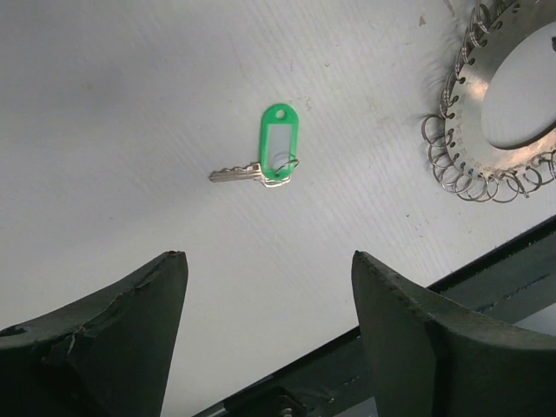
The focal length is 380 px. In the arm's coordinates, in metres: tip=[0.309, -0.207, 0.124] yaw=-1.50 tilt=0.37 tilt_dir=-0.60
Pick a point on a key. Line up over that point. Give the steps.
Key: at (244, 173)
Where the gripper would land: (230, 151)
Offset right in the image ≈ 0.008 m
Offset up in the image ≈ -0.017 m
Image right, in the arm's axes = (cos(yaw), sin(yaw)) = (cos(-1.50), sin(-1.50)) = (0.071, -0.997)
Image up, in the arm's axes = (-sin(yaw), cos(yaw)) = (0.997, 0.071)
Move = offset right · image right + offset up · image up = 0.008 · (0.071, -0.997) + (-0.017) · (0.997, 0.071) = (-0.016, -0.009) m
New position = tip + move = (0.309, -0.207) + (-0.016, -0.009) = (0.293, -0.216) m
Distance to move = √((-0.016)² + (-0.009)²) = 0.018 m
Lined up already (within 0.02 m)? 0.018 < 0.02, so yes
